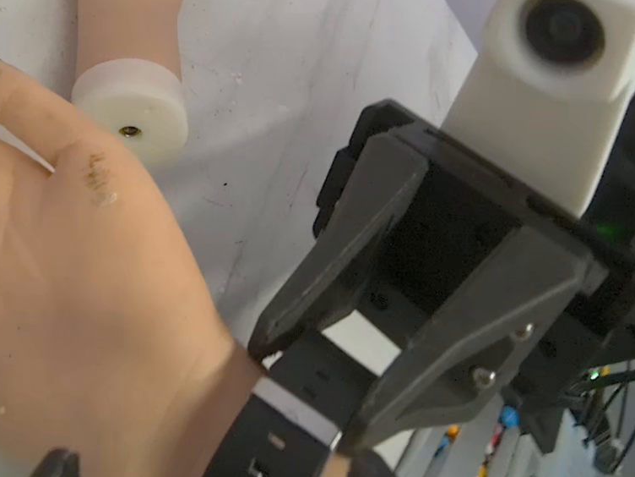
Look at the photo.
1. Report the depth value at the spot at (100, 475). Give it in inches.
It's 5.7 in away.
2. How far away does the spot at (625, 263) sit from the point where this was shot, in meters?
Around 0.195 m.
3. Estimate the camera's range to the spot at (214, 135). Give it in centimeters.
29.8 cm from the camera.
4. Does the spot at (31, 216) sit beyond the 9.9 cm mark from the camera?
yes
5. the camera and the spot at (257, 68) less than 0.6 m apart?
yes
